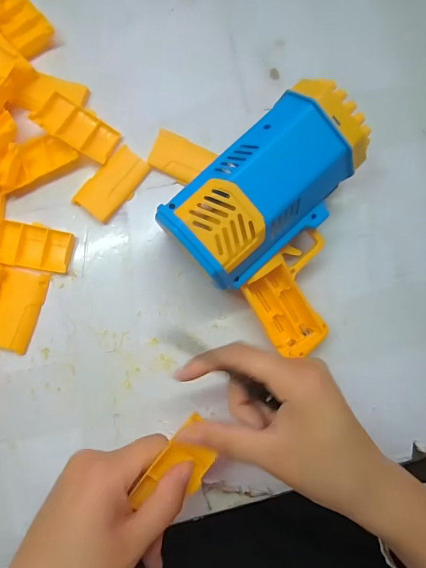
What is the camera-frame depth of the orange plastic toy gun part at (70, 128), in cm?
30.1
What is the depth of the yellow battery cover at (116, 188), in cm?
30.5
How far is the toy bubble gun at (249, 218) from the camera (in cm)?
26.7
